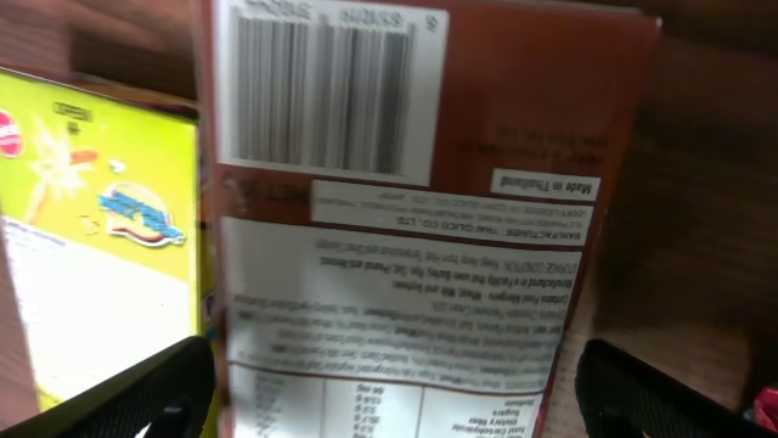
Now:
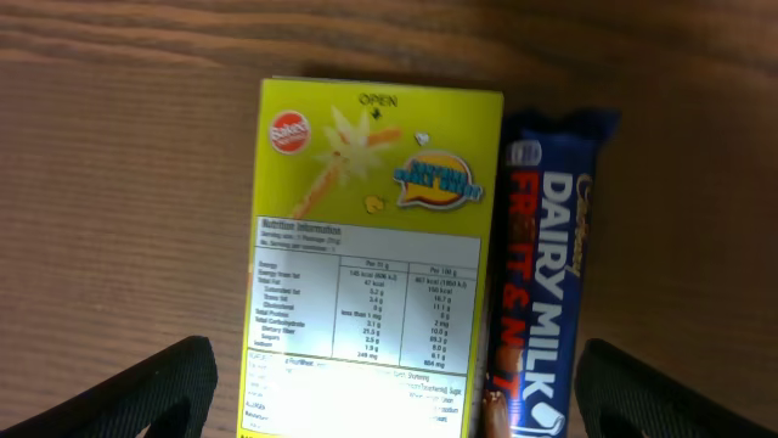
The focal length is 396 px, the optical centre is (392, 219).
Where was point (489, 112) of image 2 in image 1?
[180, 149]
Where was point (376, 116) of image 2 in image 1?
[74, 131]
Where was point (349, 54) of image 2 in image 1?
[100, 22]
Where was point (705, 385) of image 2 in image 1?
out of view
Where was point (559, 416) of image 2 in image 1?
out of view
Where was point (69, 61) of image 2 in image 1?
out of view
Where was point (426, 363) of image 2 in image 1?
hidden
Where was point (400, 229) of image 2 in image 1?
[114, 256]
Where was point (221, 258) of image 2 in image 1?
hidden
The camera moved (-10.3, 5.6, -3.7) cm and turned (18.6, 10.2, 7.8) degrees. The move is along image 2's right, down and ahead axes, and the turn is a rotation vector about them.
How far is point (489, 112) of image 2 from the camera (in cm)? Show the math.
In image 1: (180, 149)
Lens distortion: small
Corrected for the turn = (180, 149) rotated by (-18.6, -10.2, -7.8) degrees = (77, 317)
Disparity in x = 77 - 489 = -412 px
Pixels from centre = 77 - 392 = -315 px
Depth = (focal length * move right - pixels from centre * move ahead) / disparity = (396 * (-10.3) - (-315) * (-3.7)) / (-412) = (-4078.8 - 1165.5) / (-412) = -5244.3 / (-412) = 12.7 cm
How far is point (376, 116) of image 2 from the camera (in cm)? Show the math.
In image 1: (74, 131)
Lens distortion: small
Corrected for the turn = (74, 131) rotated by (-18.6, -10.2, -7.8) degrees = (-64, 314)
Disparity in x = -64 - 376 = -440 px
Pixels from centre = -64 - 392 = -456 px
Depth = (focal length * move right - pixels from centre * move ahead) / disparity = (396 * (-10.3) - (-456) * (-3.7)) / (-440) = (-4078.8 - 1687.2) / (-440) = -5766 / (-440) = 13.1 cm
